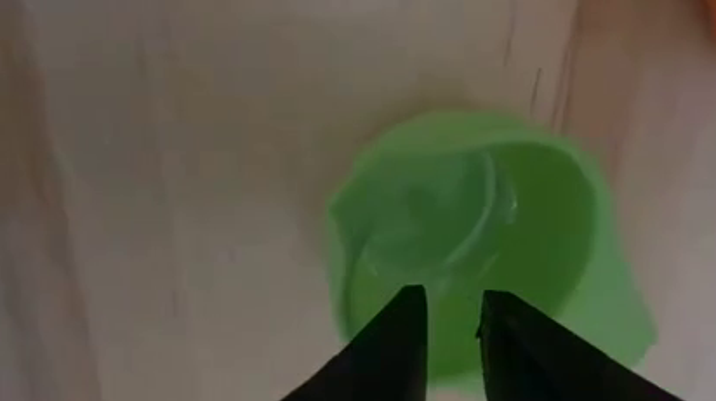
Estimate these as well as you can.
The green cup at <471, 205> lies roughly 3cm from the fingertips.
